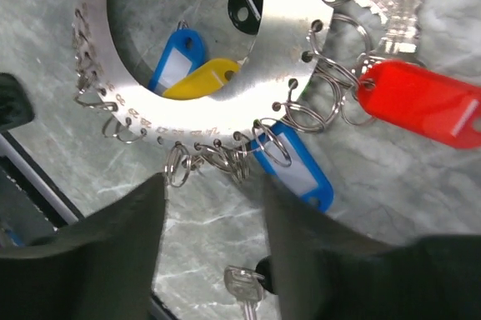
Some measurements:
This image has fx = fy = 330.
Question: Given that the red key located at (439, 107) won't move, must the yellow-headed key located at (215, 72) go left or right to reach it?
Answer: right

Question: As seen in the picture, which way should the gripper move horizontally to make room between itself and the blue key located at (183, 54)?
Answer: right

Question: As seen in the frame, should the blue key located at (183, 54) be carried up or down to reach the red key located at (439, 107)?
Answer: down

